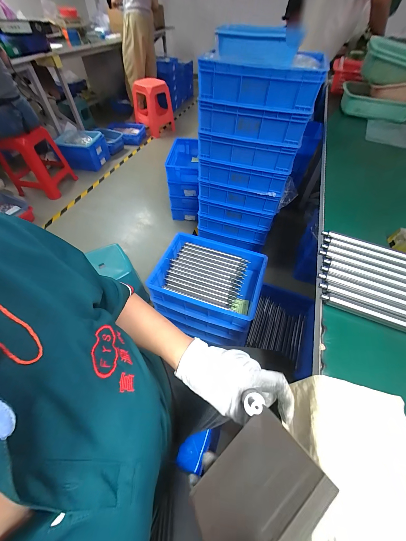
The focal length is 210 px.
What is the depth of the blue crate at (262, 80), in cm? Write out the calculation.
Opposite edges: (198, 82), (324, 82)
True span ≈ 43.8 cm
Span in the image = 324 - 198 = 126 px
Depth = focal length · true span / span in the image = 210 · 43.8 / 126 = 73.0 cm
